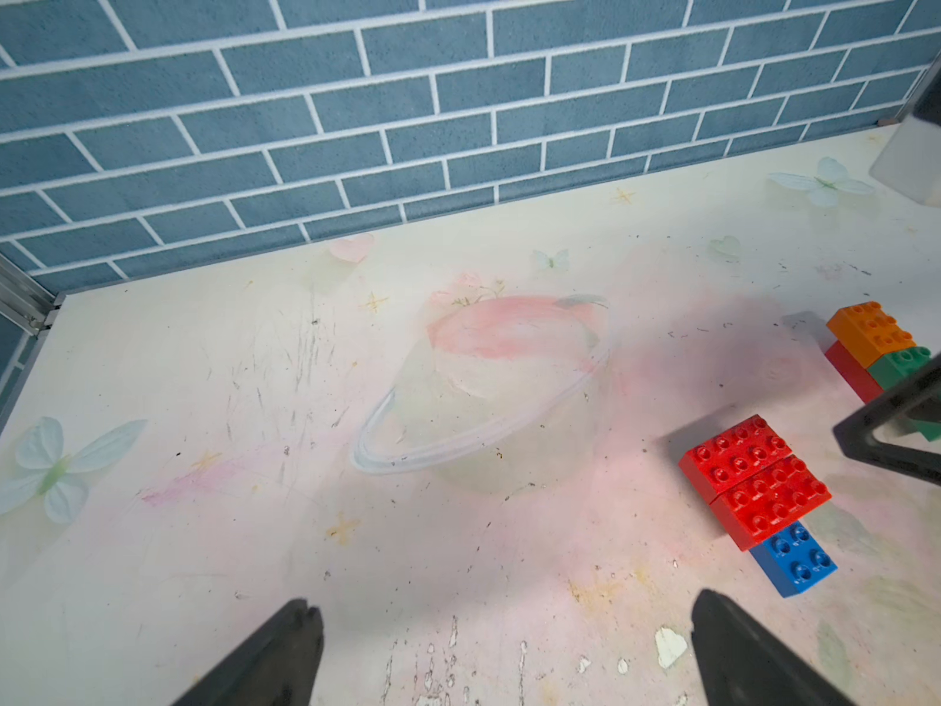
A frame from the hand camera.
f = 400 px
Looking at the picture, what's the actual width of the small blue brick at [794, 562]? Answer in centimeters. Something like 3.5 cm.
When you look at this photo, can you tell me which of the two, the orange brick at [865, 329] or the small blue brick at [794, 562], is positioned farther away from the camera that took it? the orange brick
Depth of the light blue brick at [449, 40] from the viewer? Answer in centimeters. The light blue brick at [449, 40] sits about 37.5 cm away.
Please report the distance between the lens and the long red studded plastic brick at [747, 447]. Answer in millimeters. 266 mm, roughly.
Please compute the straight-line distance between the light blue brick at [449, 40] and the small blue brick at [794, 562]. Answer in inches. Just about 19.0 in.
